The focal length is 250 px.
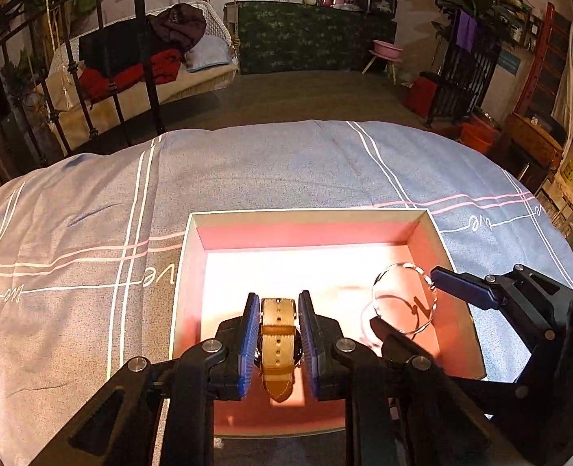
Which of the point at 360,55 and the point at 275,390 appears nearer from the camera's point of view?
the point at 275,390

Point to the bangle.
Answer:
(404, 298)

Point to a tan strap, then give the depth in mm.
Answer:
[278,339], 120 mm

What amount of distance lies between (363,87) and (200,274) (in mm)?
2406

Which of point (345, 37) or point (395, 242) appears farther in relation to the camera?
point (345, 37)

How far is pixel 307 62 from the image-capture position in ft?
6.754

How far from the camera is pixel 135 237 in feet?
0.758

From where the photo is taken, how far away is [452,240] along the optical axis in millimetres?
240

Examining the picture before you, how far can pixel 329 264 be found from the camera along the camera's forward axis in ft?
0.702

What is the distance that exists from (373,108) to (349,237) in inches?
72.50

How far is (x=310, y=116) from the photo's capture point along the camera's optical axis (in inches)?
58.25

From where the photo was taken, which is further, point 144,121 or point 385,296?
point 144,121

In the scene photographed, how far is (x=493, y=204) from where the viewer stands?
11.32 inches

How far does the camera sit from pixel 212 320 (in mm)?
177

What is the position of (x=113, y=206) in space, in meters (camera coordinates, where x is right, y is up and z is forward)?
(-0.212, 0.033, 0.252)

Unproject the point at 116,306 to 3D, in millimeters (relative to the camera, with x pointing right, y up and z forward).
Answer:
(-155, -67, 182)

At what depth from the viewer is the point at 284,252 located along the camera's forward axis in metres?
0.218

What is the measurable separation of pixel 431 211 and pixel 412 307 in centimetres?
13.7

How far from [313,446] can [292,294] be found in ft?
0.396
